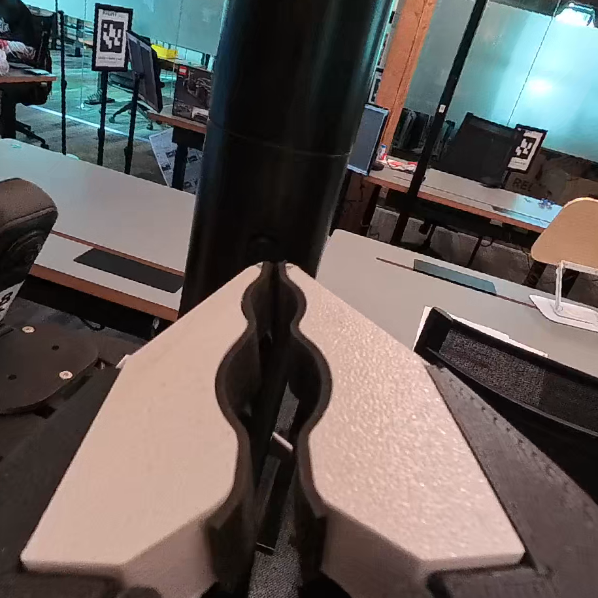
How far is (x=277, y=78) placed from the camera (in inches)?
5.96

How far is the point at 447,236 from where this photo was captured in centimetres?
462.5

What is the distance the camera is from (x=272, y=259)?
0.176 meters

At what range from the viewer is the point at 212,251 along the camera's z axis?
0.178 meters

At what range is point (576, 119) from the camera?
4.481m

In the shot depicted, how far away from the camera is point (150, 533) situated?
66mm

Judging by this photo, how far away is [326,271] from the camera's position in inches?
55.66

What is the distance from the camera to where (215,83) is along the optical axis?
0.532ft

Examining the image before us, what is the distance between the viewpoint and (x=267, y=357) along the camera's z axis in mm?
185
